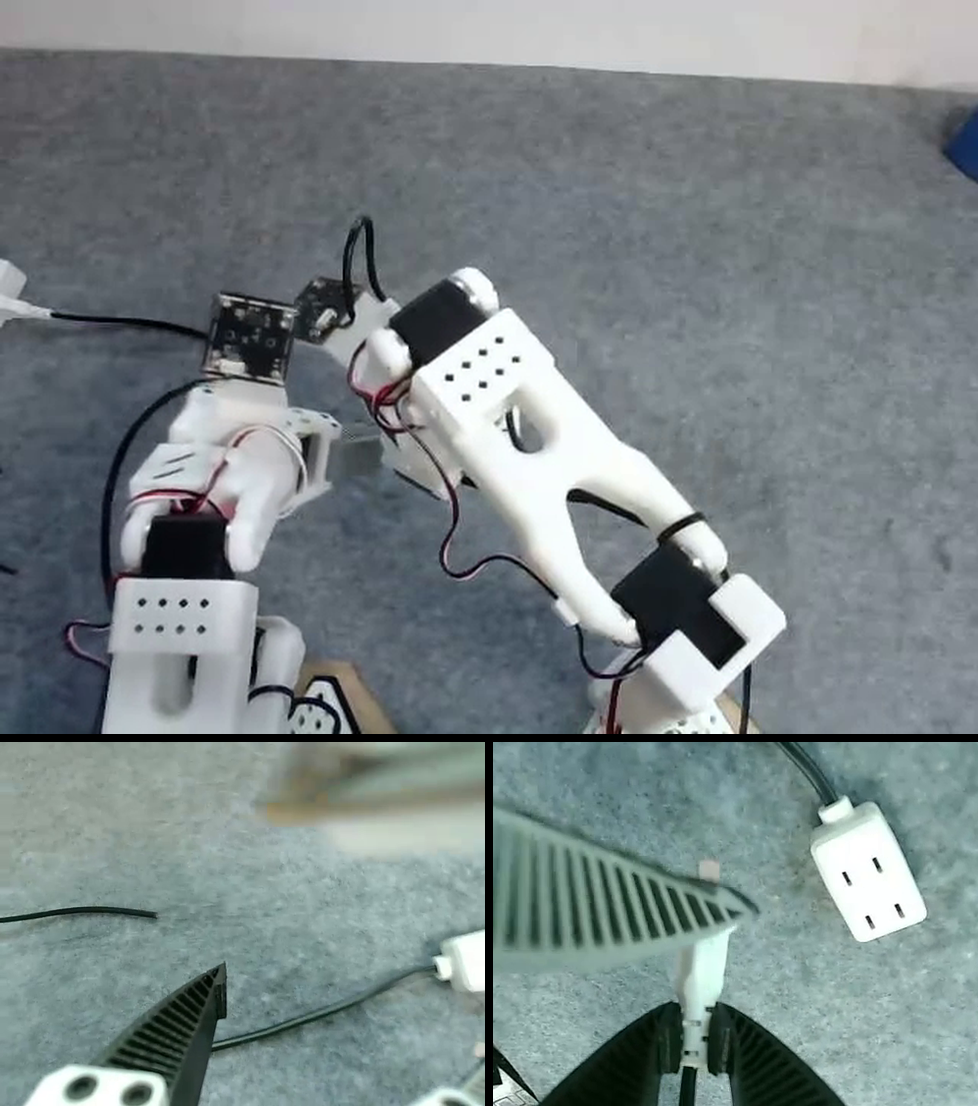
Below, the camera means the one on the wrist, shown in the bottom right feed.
farther item, the white outlet socket at (868, 885) vs the surface at (575, 1099) - The white outlet socket at (868, 885).
farther item, the surface at (668, 931) vs the surface at (575, 743) - The surface at (575, 743).
farther item, the surface at (955, 766) vs the surface at (535, 1004) - The surface at (535, 1004).
